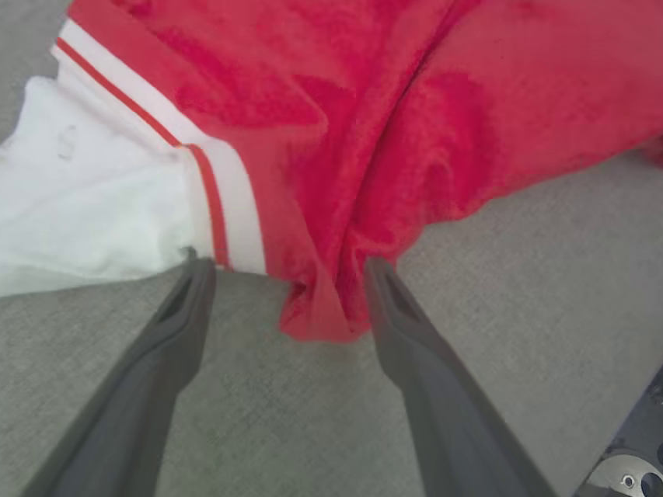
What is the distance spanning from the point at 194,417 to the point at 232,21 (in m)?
0.176

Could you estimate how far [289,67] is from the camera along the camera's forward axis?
169mm

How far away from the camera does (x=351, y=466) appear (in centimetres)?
15.0

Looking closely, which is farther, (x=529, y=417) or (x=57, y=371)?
(x=529, y=417)

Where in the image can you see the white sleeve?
[42, 207]

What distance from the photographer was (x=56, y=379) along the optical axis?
0.436 feet

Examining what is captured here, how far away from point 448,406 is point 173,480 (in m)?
0.118

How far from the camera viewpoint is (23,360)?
0.132 metres

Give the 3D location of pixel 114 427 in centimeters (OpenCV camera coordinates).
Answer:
(-3.6, 3.0, 5.9)

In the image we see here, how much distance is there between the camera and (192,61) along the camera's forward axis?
16.6 cm

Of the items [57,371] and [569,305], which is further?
[569,305]

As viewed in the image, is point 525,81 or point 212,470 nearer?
point 212,470

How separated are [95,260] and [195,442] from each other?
0.251 feet

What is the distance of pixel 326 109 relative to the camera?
169mm

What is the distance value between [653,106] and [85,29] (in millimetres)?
245

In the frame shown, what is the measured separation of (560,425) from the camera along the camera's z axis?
0.557ft

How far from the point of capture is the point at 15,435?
126 millimetres

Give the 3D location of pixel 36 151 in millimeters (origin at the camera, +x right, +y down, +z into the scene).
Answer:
(-125, -42, 149)
